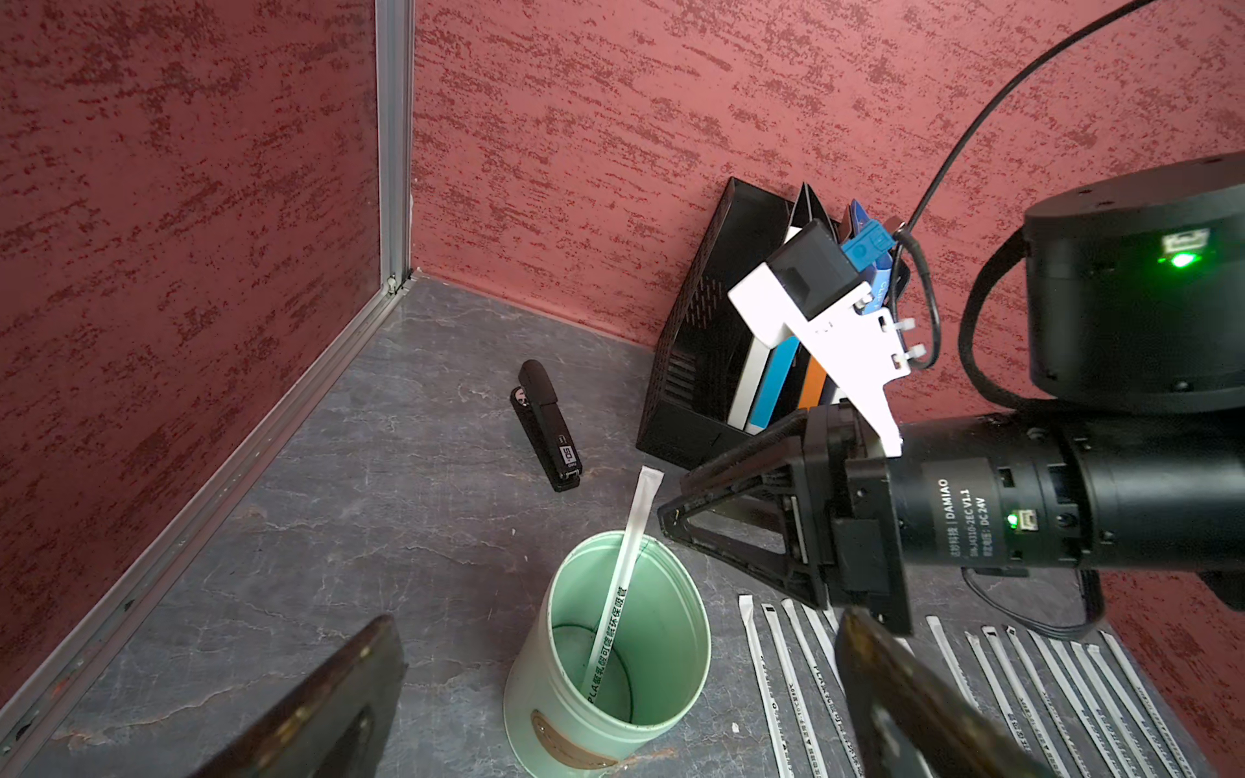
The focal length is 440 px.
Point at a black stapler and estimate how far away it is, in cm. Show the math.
Location: (533, 398)
Edges: (520, 367), (570, 488)
Span in the image = sqrt((570 - 520)**2 + (488 - 367)**2) = 131 px
Physical span ~ 14.7 cm
Distance from the camera = focal length * physical span / span in the image = 440 * 14.7 / 131 = 49.4 cm
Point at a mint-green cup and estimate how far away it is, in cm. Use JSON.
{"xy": [572, 738], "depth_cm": 25.4}
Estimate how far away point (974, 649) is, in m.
0.524
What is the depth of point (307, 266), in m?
0.492
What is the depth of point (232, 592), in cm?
33.4
